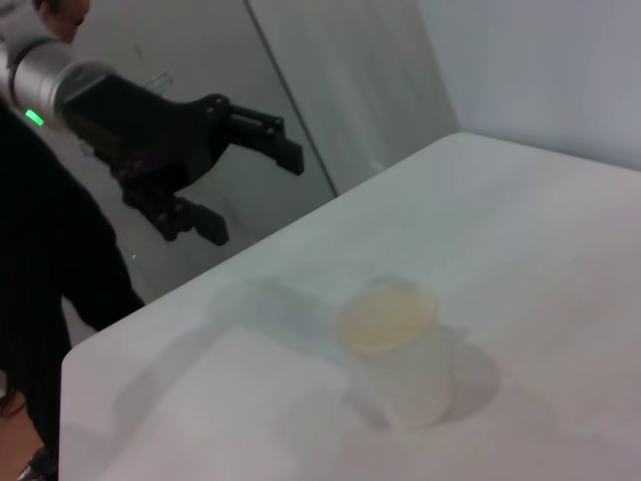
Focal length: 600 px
What's the camera's distance to the surface at column 194, row 383? (Unit: m) I'd estimate 0.561m.
The surface at column 566, row 163 closer than the cup at column 396, row 346? Write 1 for yes and 0 for no. 0
What's the length of the vector from the cup at column 396, row 346 to the surface at column 328, row 450? (Unit: m) It's about 0.107m.
How much more remote from the camera is the surface at column 202, row 330 than the surface at column 328, row 450? (Unit: m) My estimate is 0.211m.
What's nearer the camera in this picture, the surface at column 139, row 56 or the surface at column 295, row 326? The surface at column 295, row 326, I think.
How far into the scene is the surface at column 92, row 414, counting from the camera? (Unit: m) Somewhere near 0.583m.
Not the pixel distance, the real one: how far is the surface at column 295, row 326 from the surface at column 202, row 330? (Unit: m) My estimate is 0.117m.
